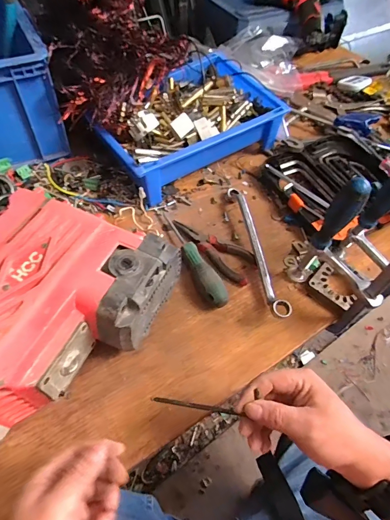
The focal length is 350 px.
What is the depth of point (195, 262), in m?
0.505
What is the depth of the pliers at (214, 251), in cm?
53.5
